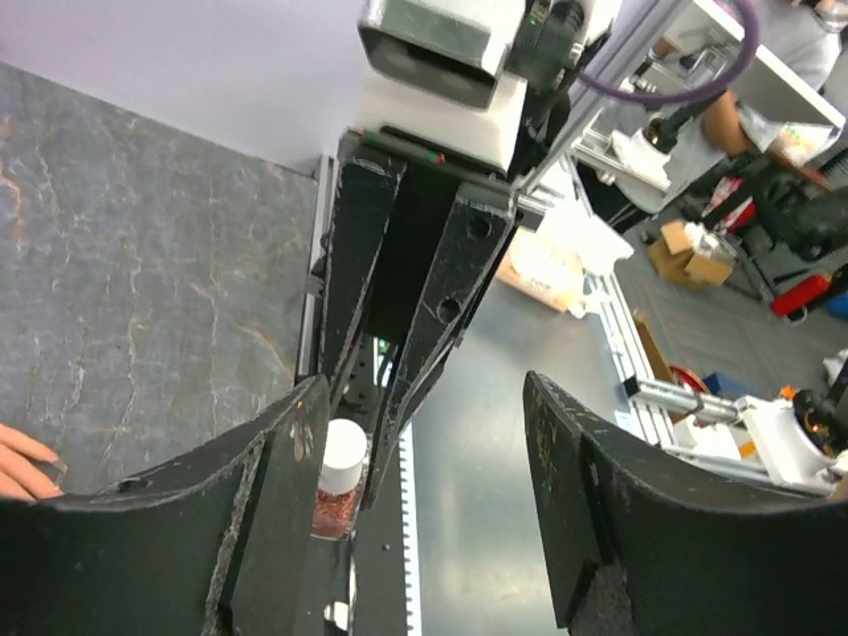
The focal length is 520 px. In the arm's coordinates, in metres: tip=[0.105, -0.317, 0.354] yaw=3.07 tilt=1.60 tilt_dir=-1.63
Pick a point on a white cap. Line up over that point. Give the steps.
White cap: at (346, 451)
Spot straight below the gripper: (358, 461)
Offset right in the image: about -0.011 m
Offset up in the image: about -0.007 m
Image right, in the arm's axes = (cos(yaw), sin(yaw)) = (cos(3.07), sin(3.07)) = (-0.997, 0.072)
Image up, in the arm's axes = (-sin(yaw), cos(yaw)) = (-0.072, -0.997)
Move = offset right * image right + offset up * image up = -0.011 * (-0.997, 0.072) + (-0.007) * (-0.072, -0.997) = (0.011, 0.006) m
New position = tip + move = (0.105, -0.317) + (0.011, 0.006) = (0.116, -0.311) m
Length of the move = sqrt(0.011^2 + 0.006^2) = 0.013 m
Lined up before the move (within 0.02 m)? 0.013 < 0.02, so yes
